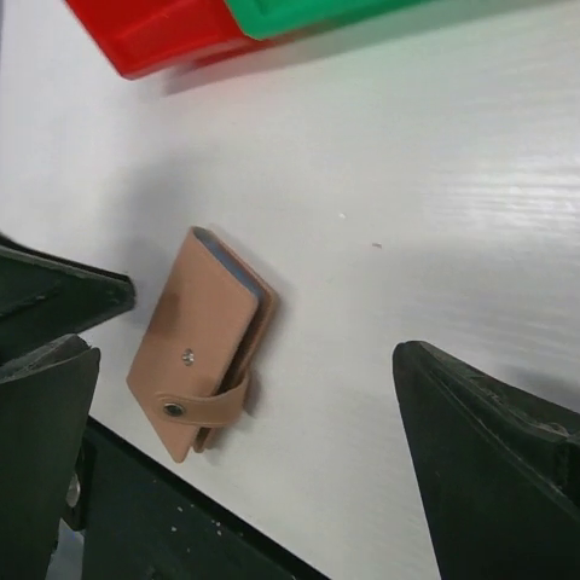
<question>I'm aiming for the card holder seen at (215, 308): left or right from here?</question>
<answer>left</answer>
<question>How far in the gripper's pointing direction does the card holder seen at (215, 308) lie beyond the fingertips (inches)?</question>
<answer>3.0</answer>
